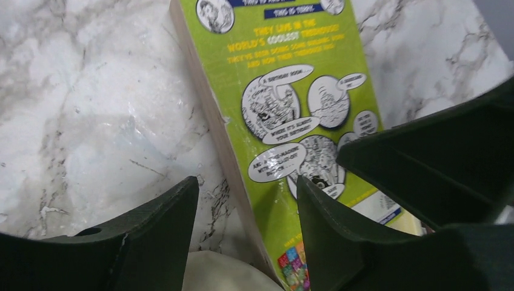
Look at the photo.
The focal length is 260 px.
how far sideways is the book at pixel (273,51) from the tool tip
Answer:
1.7 cm right.
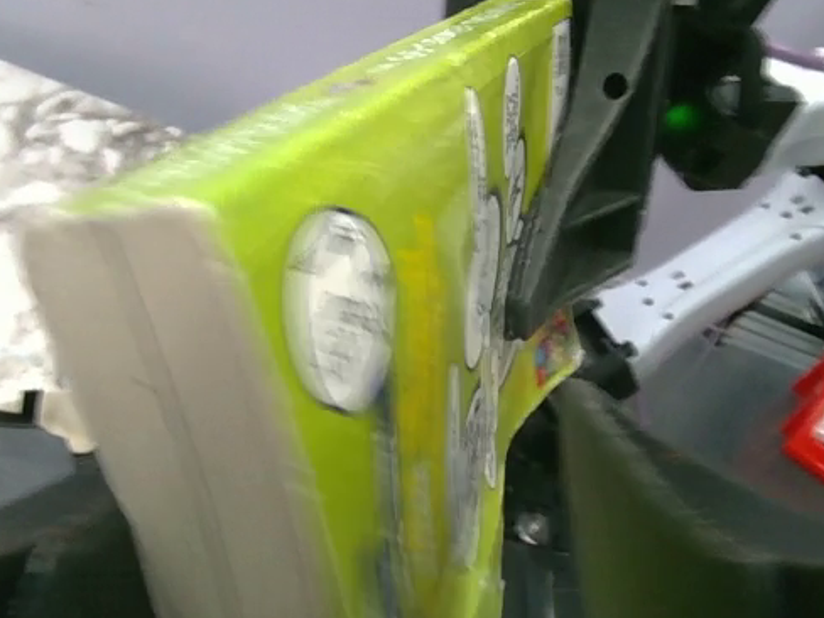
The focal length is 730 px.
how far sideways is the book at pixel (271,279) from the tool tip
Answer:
1.1 cm left.
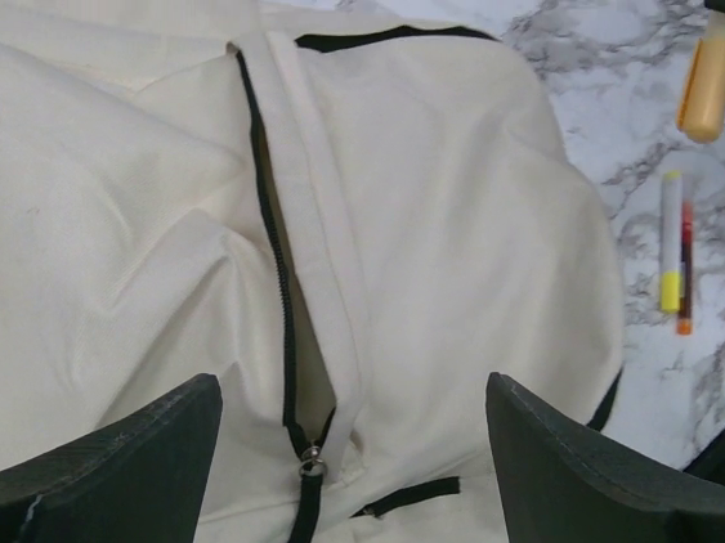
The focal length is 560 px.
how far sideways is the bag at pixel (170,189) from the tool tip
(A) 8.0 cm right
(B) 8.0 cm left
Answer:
B
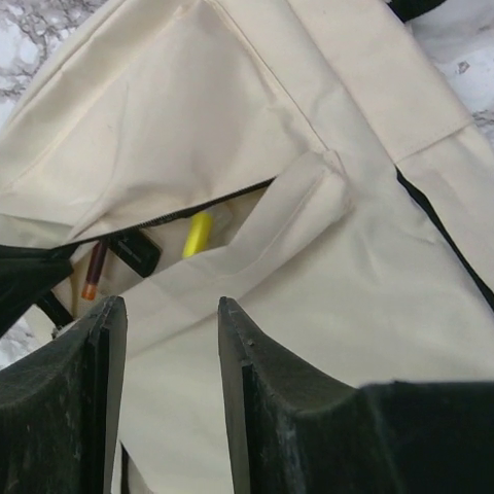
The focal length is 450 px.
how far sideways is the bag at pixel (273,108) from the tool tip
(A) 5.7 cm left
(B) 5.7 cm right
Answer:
B
